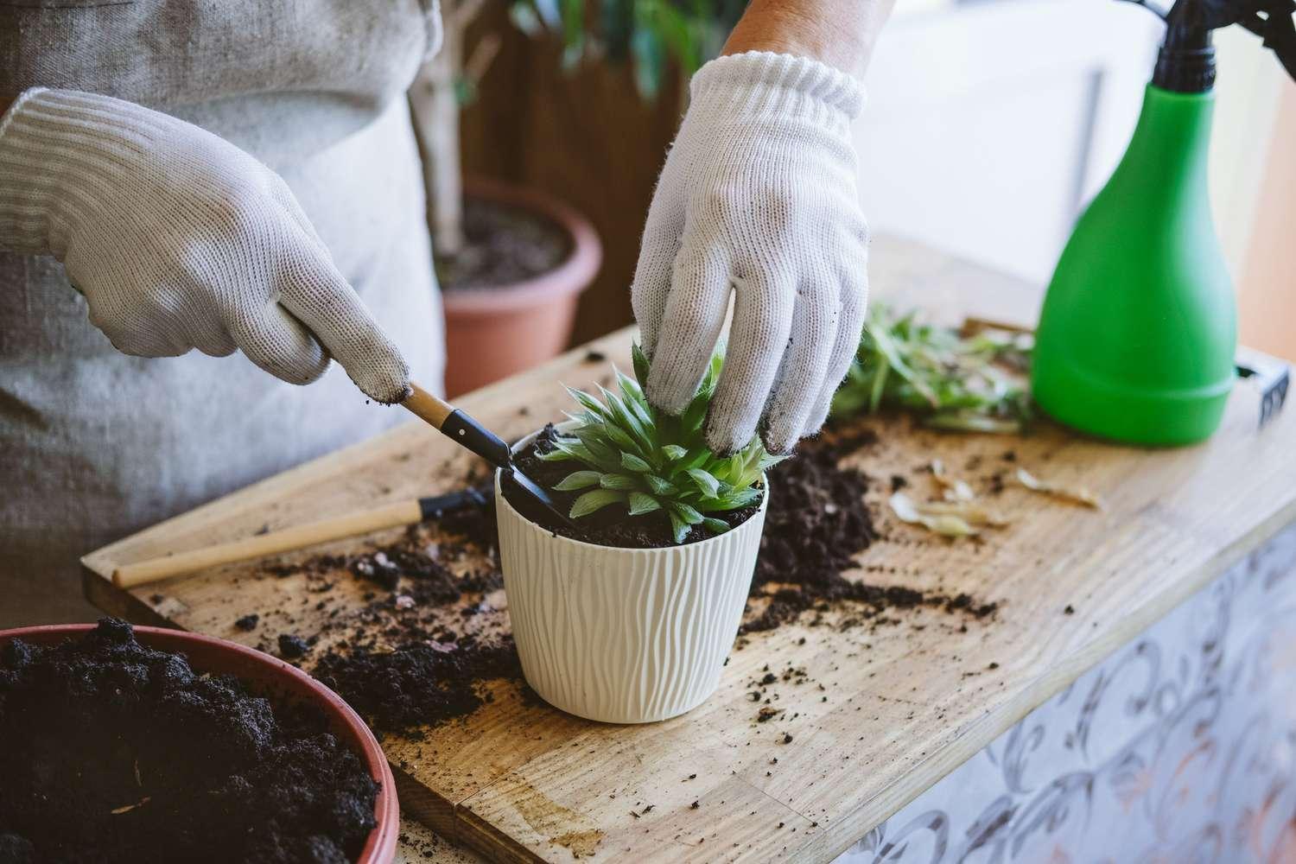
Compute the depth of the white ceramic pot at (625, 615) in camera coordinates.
35.2 inches

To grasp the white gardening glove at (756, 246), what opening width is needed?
4.1 inches

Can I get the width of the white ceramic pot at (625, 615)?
5.5 inches

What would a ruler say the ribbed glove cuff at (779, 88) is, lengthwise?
3.3 inches

